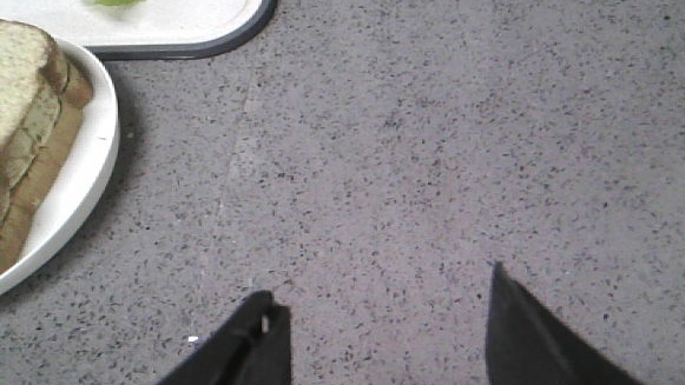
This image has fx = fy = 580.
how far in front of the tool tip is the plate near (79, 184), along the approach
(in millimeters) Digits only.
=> 182
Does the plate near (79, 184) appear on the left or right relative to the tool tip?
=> left
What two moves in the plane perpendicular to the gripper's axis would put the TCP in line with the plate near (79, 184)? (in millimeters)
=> left: 156 / down: 42
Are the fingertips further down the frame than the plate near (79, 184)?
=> yes
